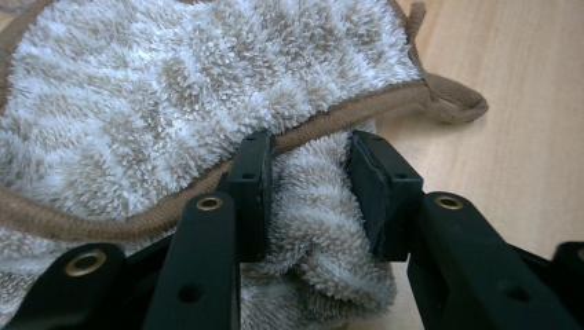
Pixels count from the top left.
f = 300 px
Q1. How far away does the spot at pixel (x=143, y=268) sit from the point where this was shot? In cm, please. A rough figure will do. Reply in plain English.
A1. In this image, the depth of the spot at pixel (x=143, y=268) is roughly 7 centimeters.

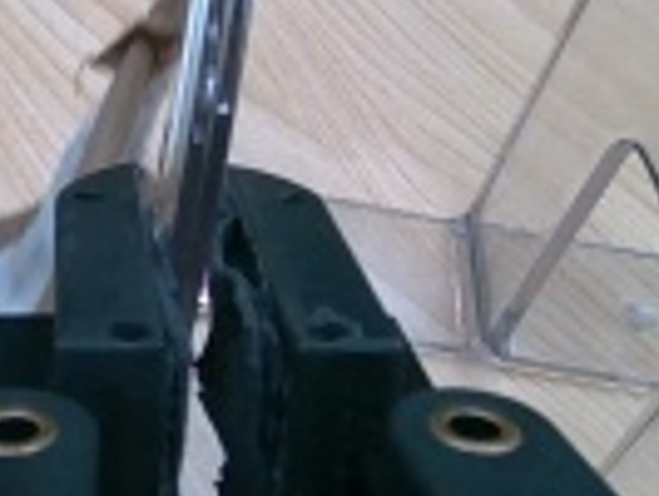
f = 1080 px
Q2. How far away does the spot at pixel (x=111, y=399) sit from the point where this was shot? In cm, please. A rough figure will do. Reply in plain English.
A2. In this image, the depth of the spot at pixel (x=111, y=399) is roughly 8 centimeters.

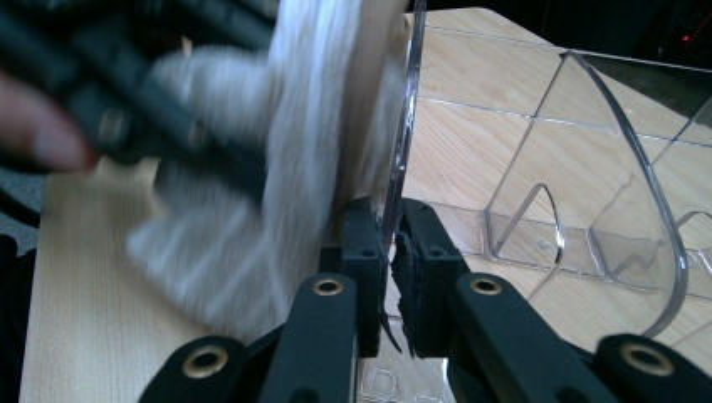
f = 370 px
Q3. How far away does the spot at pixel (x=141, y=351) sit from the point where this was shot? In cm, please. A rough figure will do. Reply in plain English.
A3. In this image, the depth of the spot at pixel (x=141, y=351) is roughly 18 centimeters.

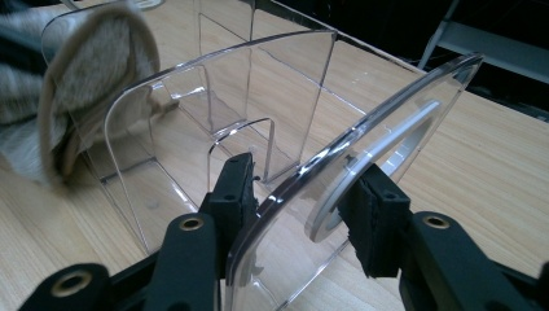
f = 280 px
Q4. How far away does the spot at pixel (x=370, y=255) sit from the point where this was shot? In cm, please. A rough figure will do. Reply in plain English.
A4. In this image, the depth of the spot at pixel (x=370, y=255) is roughly 8 centimeters.

